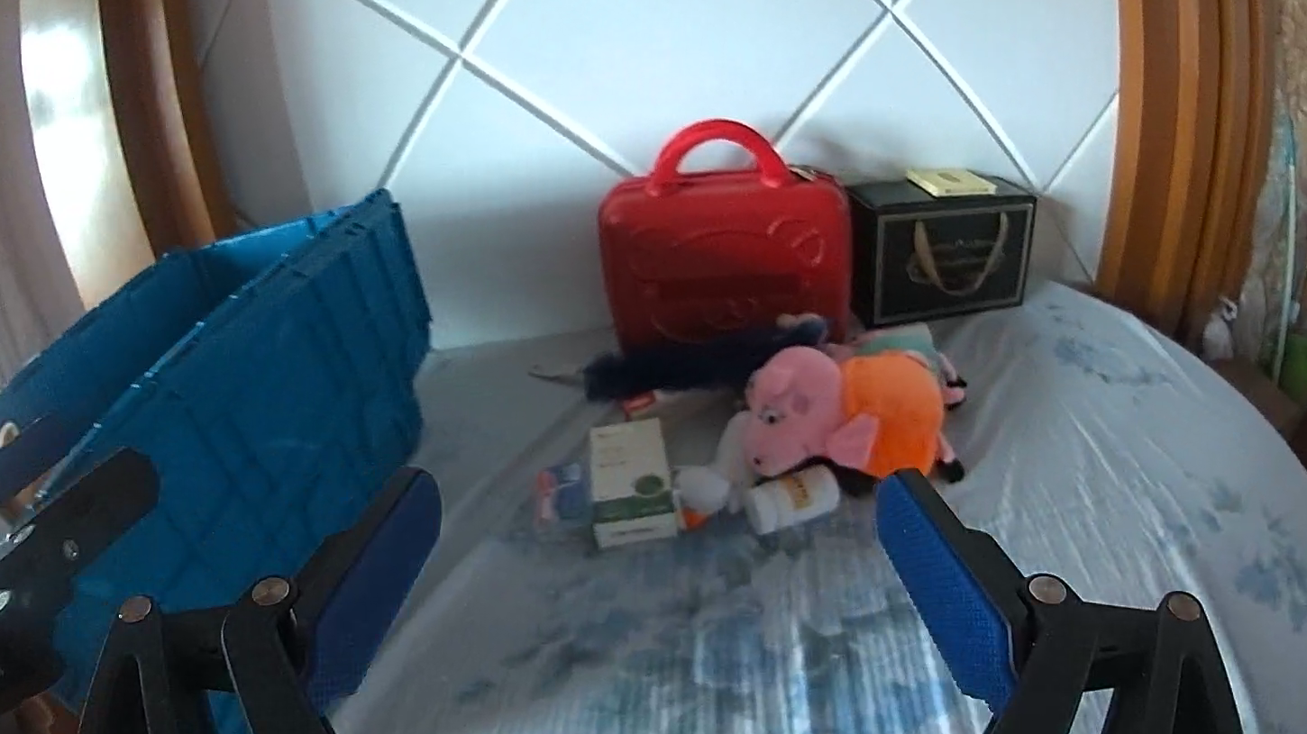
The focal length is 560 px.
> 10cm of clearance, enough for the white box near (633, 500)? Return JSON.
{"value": true}
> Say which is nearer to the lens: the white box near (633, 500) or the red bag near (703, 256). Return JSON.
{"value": "white box"}
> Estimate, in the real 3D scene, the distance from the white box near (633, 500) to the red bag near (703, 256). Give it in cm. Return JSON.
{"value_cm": 28}
